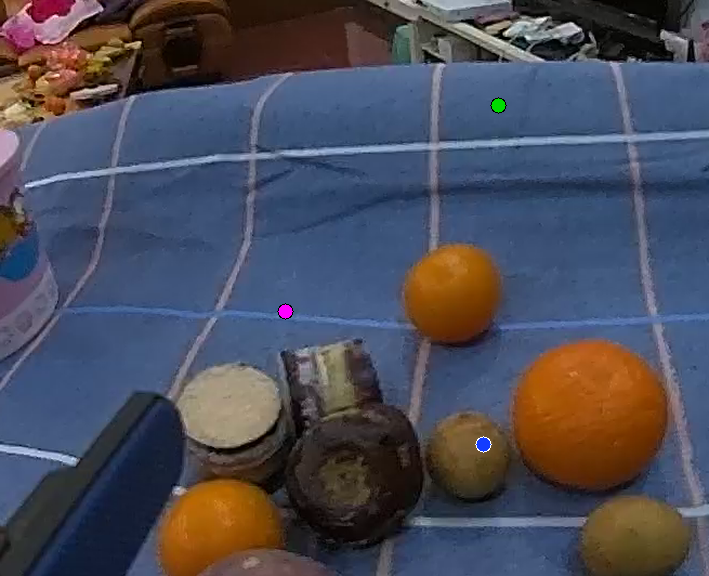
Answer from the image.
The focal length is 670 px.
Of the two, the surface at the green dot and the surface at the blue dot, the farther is the surface at the green dot.
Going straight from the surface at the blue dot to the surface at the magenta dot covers 12.1 centimeters.
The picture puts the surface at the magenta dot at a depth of 28.2 centimeters.
